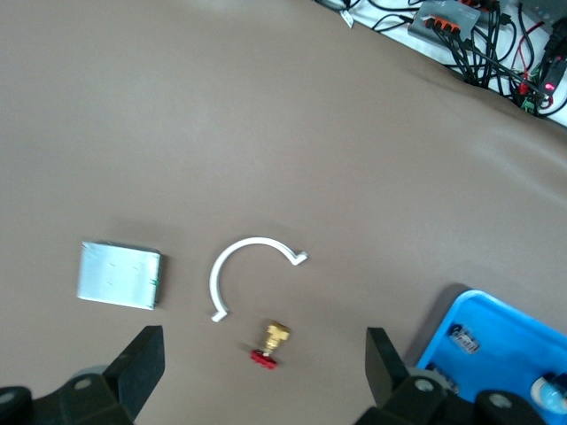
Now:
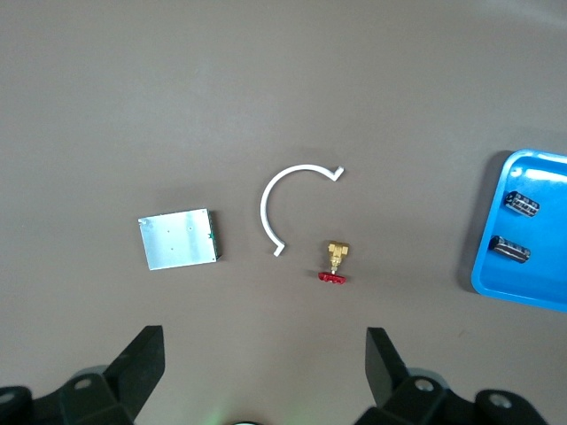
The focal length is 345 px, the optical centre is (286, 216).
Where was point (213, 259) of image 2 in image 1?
[148, 306]
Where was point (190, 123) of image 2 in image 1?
[171, 163]
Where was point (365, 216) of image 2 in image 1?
[314, 306]
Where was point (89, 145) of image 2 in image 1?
[58, 150]
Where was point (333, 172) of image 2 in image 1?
[296, 255]
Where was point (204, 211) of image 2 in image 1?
[155, 255]
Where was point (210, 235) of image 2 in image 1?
[154, 282]
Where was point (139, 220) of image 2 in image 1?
[84, 244]
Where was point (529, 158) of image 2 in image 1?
[481, 298]
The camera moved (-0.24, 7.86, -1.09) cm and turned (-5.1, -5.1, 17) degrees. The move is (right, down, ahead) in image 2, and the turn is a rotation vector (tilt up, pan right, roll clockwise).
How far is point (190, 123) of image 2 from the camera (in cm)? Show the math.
Same point in image 1: (171, 163)
Lens distortion: small
Without the rotation = (171, 163) rotated by (5.1, 5.1, -17) degrees = (188, 165)
Parallax in y = 165 - 123 = 42 px
Pixels from centre = 165 - 216 = -51 px
Depth = (focal length × move down - pixels from centre × move ahead) / parallax = (345 × 7.86 - (-51) × (-1.09)) / 42 = (2711.7 - 55.59) / 42 = 2656.11 / 42 = 63.2 cm
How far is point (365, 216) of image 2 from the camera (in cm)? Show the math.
Same point in image 1: (314, 306)
Lens distortion: small
Without the rotation = (314, 306) rotated by (5.1, 5.1, -17) degrees = (365, 259)
Parallax in y = 259 - 216 = 43 px
Pixels from centre = 259 - 216 = 43 px
Depth = (focal length × move down - pixels from centre × move ahead) / parallax = (345 × 7.86 - 43 × (-1.09)) / 43 = (2711.7 - (-46.87)) / 43 = 2758.57 / 43 = 64.2 cm
